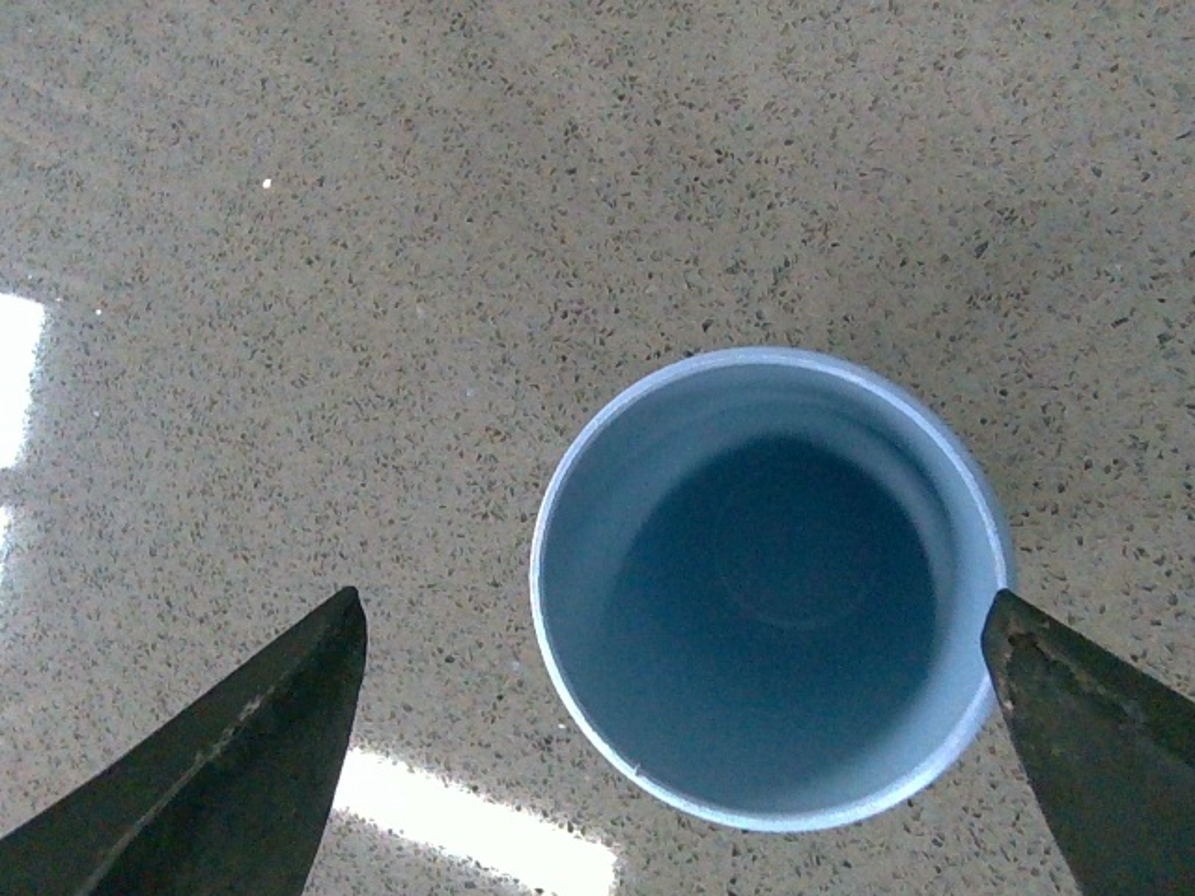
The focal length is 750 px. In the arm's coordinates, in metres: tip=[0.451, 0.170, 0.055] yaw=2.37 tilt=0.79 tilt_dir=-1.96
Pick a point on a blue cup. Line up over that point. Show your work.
Blue cup: at (773, 546)
Going straight down, the gripper lands at: (770, 614)
Gap right in the image ≈ 0.001 m
Gap up in the image ≈ 0.019 m
Image right, in the arm's axes = (cos(yaw), sin(yaw)) = (cos(2.37), sin(2.37)) = (-0.717, 0.697)
Image up, in the arm's axes = (-sin(yaw), cos(yaw)) = (-0.697, -0.717)
Move = gap right × image right + gap up × image up = 0.001 × (-0.717, 0.697) + 0.019 × (-0.697, -0.717) = (-0.014, -0.013) m
Goal = tip + move = (0.451, 0.170) + (-0.014, -0.013) = (0.437, 0.157) m
Length of the move = √((-0.014)² + (-0.013)²) = 0.019 m
Lined up already (within 0.02 m)? 0.019 < 0.02, so yes
